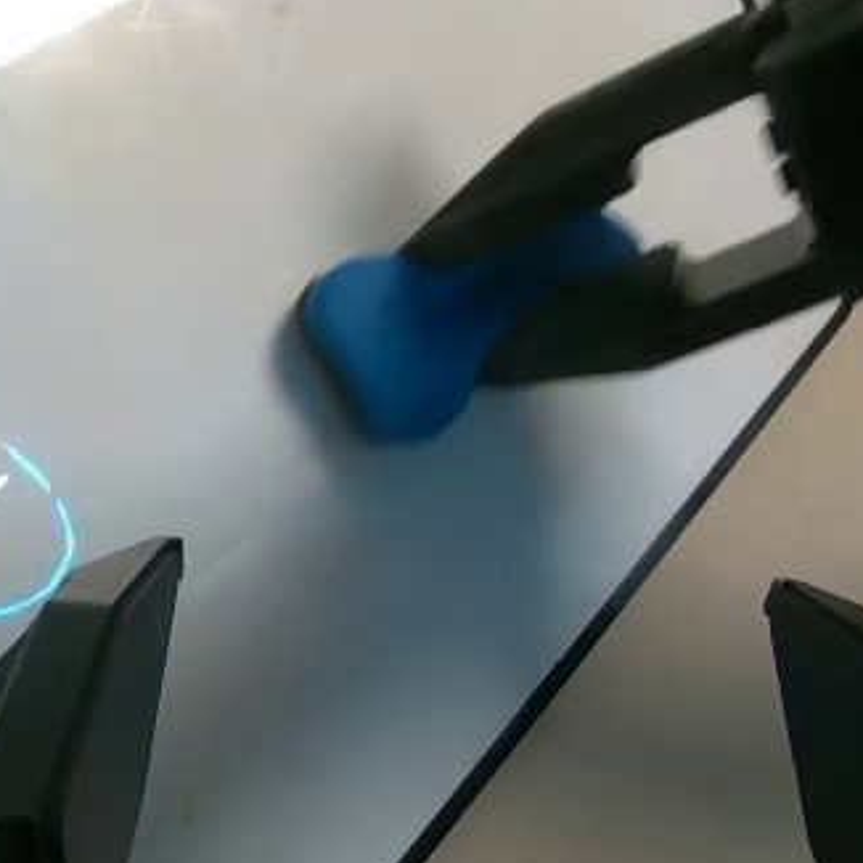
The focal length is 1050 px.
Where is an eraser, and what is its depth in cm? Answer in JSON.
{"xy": [406, 356], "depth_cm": 21.6}
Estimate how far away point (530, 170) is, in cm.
19.4
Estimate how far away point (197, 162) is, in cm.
19.9
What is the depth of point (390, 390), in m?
0.216
